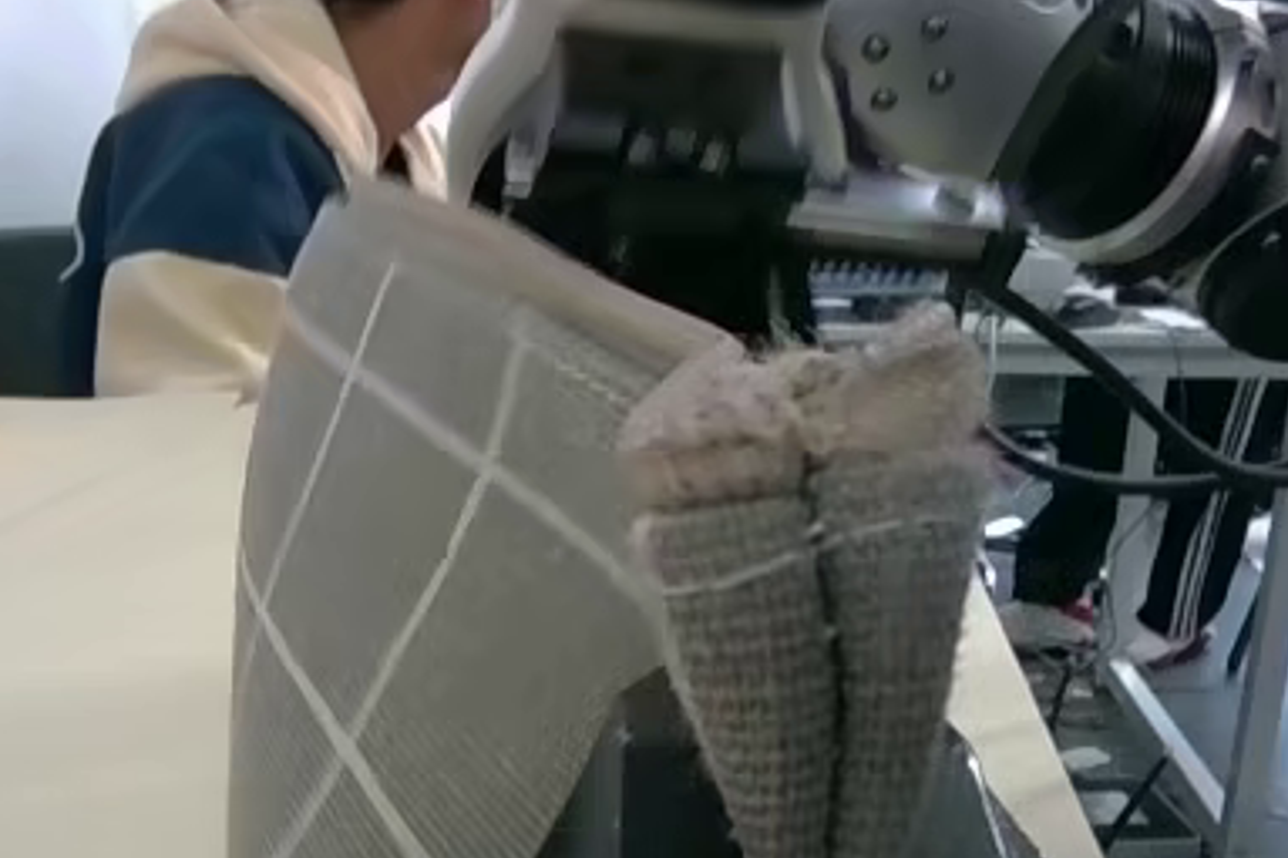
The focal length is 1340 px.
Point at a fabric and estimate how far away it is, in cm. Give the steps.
Position in the image: (240, 126)
Edges: (67, 350), (343, 55)
Size in the image = √((343 - 67)² + (350 - 55)²) = 404 px
Actual size ≈ 27.8 cm
Distance from the camera = focal length × actual size / size in the image = 1340 × 27.8 / 404 = 92.2 cm
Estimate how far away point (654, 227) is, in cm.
21.2
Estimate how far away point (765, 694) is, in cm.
6.3
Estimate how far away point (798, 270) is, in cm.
22.9
